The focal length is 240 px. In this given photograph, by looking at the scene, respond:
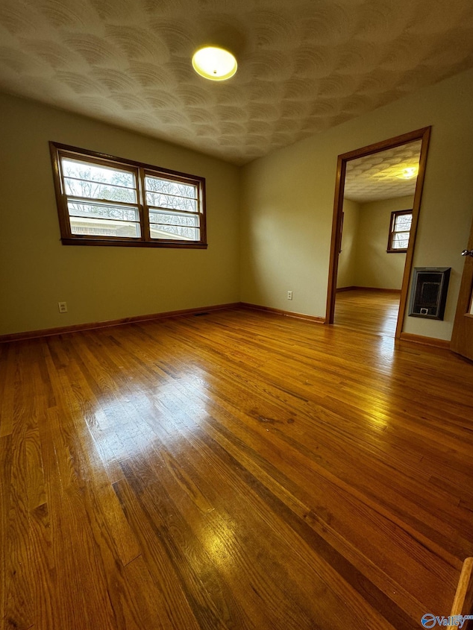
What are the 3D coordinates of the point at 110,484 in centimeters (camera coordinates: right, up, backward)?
(-48, -64, -91)

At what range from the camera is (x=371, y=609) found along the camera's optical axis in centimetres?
57

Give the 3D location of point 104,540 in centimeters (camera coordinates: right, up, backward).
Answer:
(-39, -68, -72)

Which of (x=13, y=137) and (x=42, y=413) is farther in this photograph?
(x=13, y=137)

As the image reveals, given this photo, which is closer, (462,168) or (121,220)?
(462,168)

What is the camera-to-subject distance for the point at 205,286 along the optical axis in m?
4.04

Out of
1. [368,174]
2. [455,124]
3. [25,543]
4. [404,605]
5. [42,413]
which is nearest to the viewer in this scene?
[404,605]

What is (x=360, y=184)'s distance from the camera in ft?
16.9

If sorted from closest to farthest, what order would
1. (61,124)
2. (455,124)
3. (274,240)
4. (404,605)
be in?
(404,605) < (455,124) < (61,124) < (274,240)

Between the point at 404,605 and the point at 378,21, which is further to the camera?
the point at 378,21

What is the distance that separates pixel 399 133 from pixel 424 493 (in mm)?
3030

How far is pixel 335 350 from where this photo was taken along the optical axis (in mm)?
2295

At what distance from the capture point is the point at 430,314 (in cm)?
236

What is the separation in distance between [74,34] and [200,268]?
2582mm

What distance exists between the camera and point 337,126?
9.31 feet

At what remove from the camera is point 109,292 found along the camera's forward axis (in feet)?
10.1

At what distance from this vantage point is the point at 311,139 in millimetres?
3112

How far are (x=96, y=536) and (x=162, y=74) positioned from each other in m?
3.01

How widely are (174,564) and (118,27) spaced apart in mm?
2869

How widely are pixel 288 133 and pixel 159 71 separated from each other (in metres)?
1.69

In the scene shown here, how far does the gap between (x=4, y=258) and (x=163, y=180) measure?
6.86 feet

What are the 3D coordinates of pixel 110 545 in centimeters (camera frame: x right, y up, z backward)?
(-37, -68, -71)

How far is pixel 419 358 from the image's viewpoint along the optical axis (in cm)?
207
